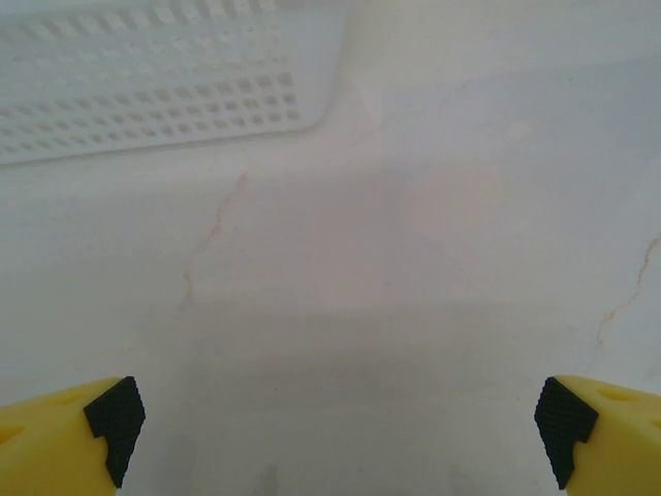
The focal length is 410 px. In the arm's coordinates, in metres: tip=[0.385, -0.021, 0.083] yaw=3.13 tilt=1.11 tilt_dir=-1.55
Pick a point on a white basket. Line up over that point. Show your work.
White basket: pixel (104, 76)
Where the gripper would land: (351, 456)
Gap right in the image ≈ -0.106 m
Gap up in the image ≈ 0.146 m
Image right, in the arm's axes = (cos(yaw), sin(yaw)) = (cos(3.13), sin(3.13)) = (-1.000, 0.012)
Image up, in the arm's axes = (-sin(yaw), cos(yaw)) = (-0.012, -1.000)
Move = gap right × image right + gap up × image up = -0.106 × (-1.000, 0.012) + 0.146 × (-0.012, -1.000) = (0.104, -0.147) m
New position = tip + move = (0.385, -0.021) + (0.104, -0.147) = (0.489, -0.168) m
Distance to move = √(0.104² + (-0.147)²) = 0.180 m
Lined up before the move (within 0.02 m)? 0.180 ≥ 0.02, so no
